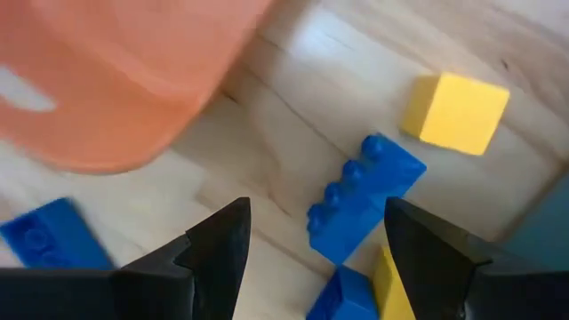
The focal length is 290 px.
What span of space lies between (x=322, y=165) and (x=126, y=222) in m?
0.128

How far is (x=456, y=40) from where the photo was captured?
0.140 m

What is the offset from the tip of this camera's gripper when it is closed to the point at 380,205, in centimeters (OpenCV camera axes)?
(3.2, 0.2, 2.3)

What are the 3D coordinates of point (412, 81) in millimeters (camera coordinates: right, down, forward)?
(63, -41, 146)

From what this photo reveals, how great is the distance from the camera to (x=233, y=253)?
8.4 centimetres

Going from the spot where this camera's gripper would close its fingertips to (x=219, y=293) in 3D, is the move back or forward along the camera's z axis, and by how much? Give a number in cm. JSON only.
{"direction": "back", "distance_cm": 3.5}

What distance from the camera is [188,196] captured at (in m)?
0.174

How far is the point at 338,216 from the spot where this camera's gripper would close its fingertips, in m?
0.030

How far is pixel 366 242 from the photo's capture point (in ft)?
0.565

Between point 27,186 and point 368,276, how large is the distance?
22.2 cm

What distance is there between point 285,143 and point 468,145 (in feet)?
0.289

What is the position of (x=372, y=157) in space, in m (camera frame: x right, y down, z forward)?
(0.038, -0.002, 0.131)

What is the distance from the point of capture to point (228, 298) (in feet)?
0.267

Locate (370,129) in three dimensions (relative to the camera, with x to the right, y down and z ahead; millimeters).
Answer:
(44, -18, 155)

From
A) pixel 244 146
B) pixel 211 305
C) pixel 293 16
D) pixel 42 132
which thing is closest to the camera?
pixel 211 305

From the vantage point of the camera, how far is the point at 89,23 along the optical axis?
0.147m

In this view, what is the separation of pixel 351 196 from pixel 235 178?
0.230 ft

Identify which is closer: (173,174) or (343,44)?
(343,44)

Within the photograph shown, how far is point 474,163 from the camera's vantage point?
0.510 ft

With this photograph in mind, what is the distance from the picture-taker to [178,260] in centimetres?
6.2

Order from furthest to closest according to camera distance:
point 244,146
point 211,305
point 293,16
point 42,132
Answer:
1. point 244,146
2. point 293,16
3. point 42,132
4. point 211,305

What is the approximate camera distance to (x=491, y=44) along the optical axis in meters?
0.139

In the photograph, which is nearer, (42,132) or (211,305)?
(211,305)

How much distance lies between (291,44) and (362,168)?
72mm

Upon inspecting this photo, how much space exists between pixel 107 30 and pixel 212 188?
0.327 feet

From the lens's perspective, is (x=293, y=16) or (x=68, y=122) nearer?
(x=68, y=122)

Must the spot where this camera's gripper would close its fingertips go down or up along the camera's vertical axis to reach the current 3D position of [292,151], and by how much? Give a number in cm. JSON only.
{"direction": "up", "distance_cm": 2.4}
